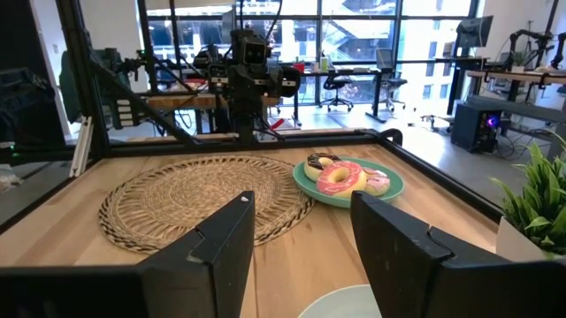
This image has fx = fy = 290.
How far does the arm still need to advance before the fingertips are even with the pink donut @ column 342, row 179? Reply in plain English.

The pink donut @ column 342, row 179 lies ahead of the gripper tips, along the gripper axis, by 35.8 centimeters.

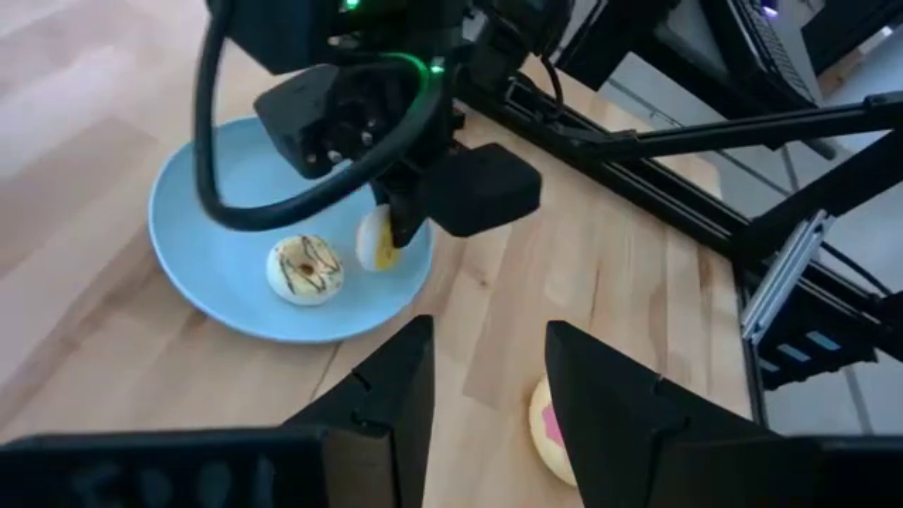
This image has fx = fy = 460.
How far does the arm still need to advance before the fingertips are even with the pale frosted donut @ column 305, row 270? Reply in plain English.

The pale frosted donut @ column 305, row 270 lies ahead of the gripper tips, along the gripper axis, by 17.5 centimeters.

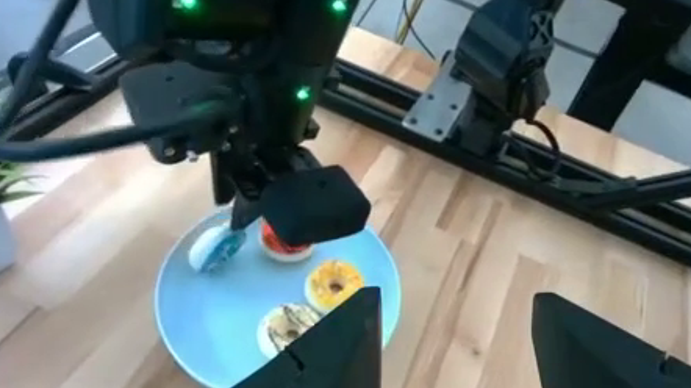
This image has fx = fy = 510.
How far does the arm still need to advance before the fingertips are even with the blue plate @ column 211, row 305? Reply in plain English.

The blue plate @ column 211, row 305 lies ahead of the gripper tips, along the gripper axis, by 24.8 centimeters.

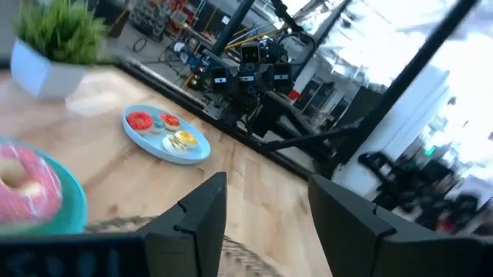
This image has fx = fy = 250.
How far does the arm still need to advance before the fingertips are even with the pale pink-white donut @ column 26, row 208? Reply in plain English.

The pale pink-white donut @ column 26, row 208 lies ahead of the gripper tips, along the gripper axis, by 6.5 centimeters.

